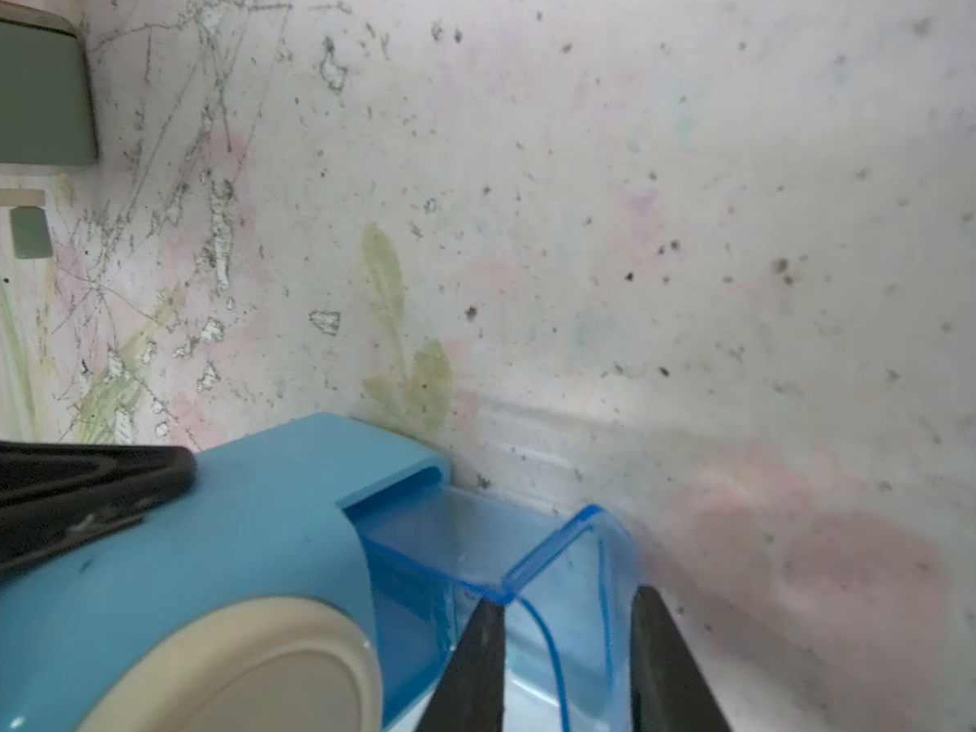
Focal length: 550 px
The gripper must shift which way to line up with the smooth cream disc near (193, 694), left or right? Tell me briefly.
Left!

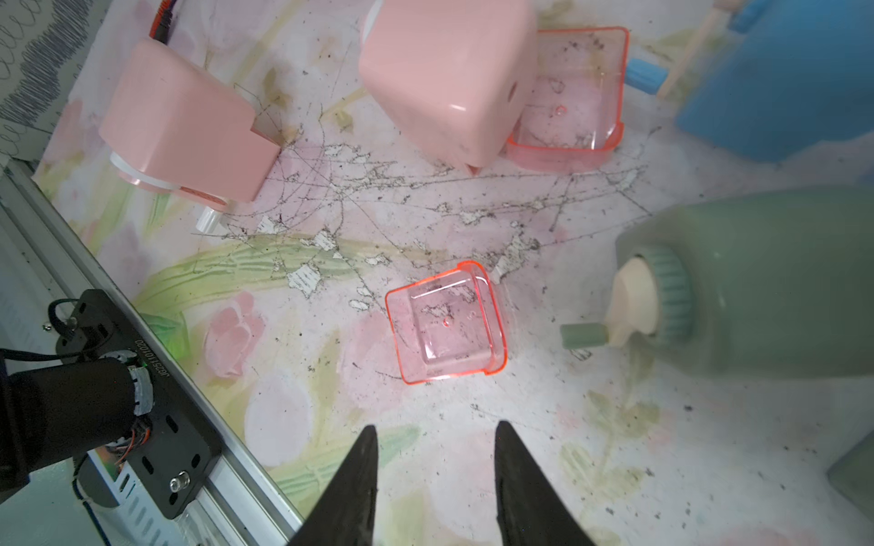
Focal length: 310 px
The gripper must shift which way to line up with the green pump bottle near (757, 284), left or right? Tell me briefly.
Right!

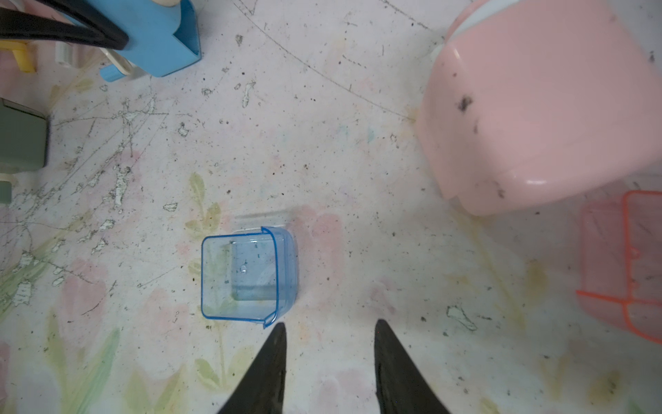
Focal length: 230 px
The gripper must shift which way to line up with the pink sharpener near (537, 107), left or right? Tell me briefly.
Right!

